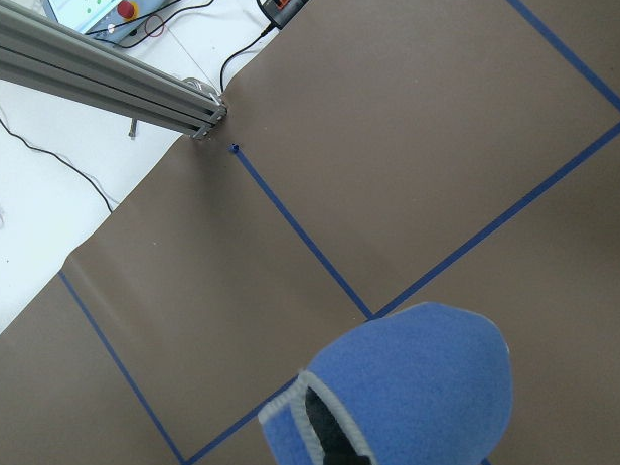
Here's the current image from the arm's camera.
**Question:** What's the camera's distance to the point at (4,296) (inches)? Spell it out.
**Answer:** forty inches

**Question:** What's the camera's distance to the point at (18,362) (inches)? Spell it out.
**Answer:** thirty-four inches

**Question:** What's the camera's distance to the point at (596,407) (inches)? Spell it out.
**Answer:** twenty-two inches

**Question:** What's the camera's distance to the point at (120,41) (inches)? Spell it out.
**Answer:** thirty-four inches

